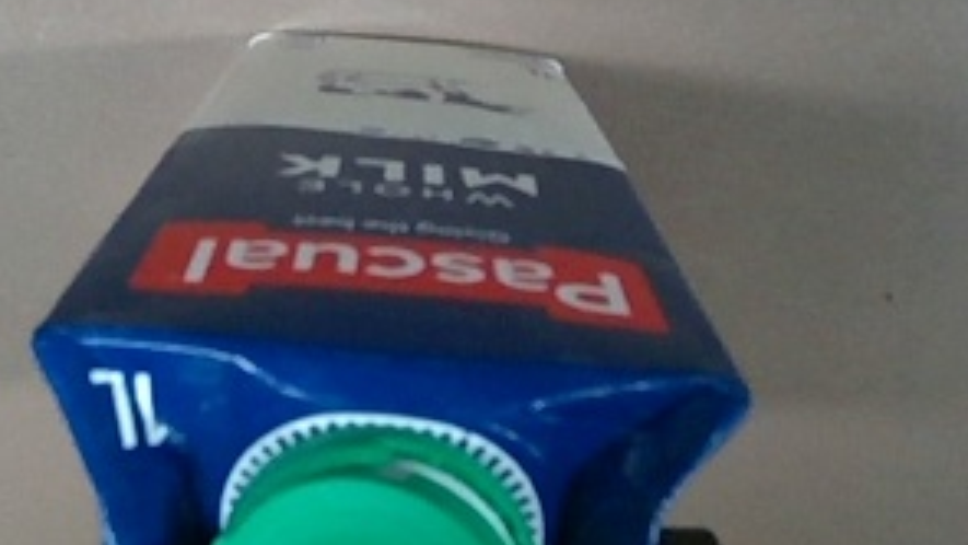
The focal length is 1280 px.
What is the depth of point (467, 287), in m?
0.14
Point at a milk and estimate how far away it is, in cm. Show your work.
Pixel: (382, 366)
Opposite edges: (83, 461), (703, 461)
Apparent size = 703 - 83 = 620 px
Actual size ≈ 6.0 cm
Distance from the camera = focal length * actual size / apparent size = 1280 * 6.0 / 620 = 12.4 cm
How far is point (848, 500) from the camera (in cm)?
32.8
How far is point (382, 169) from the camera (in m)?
0.18
